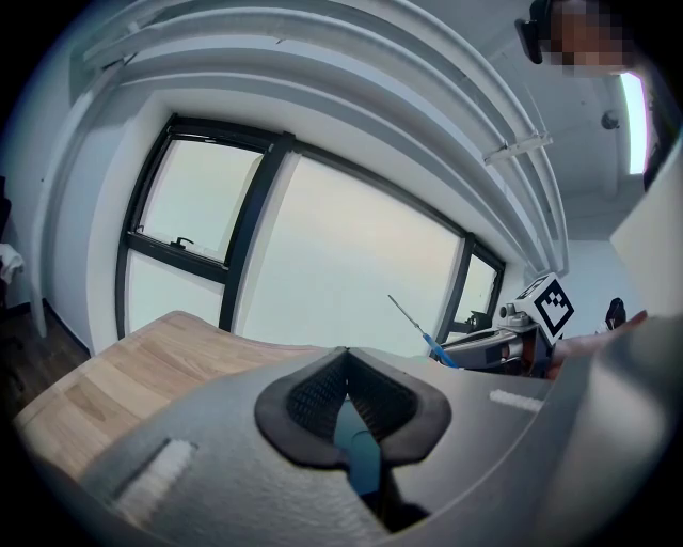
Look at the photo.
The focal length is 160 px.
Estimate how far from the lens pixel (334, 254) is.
101.5 centimetres
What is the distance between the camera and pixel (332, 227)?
99.3 centimetres
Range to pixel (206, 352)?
39.0 centimetres
